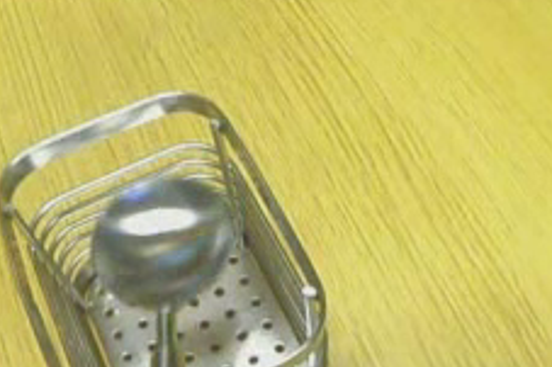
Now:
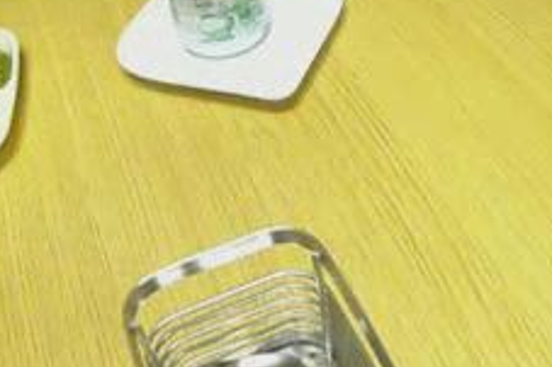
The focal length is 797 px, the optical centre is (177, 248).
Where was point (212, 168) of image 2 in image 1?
[116, 42]
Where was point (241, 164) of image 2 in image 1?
[148, 36]
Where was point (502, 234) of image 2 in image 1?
[431, 112]
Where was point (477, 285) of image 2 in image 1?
[405, 167]
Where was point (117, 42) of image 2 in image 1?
out of view
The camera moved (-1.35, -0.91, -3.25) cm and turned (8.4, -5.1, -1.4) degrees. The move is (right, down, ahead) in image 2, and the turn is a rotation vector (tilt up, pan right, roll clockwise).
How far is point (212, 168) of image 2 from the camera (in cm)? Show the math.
Same point in image 1: (116, 42)
Lens distortion: too large to triangulate
Depth by eye ≈ 43.7 cm
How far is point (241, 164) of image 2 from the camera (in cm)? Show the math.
Same point in image 1: (148, 36)
Lens distortion: too large to triangulate
Depth by eye ≈ 43.3 cm
